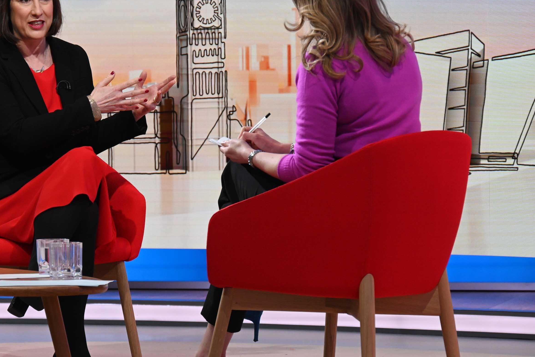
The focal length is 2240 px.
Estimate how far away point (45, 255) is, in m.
5.63
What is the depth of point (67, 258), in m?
5.56
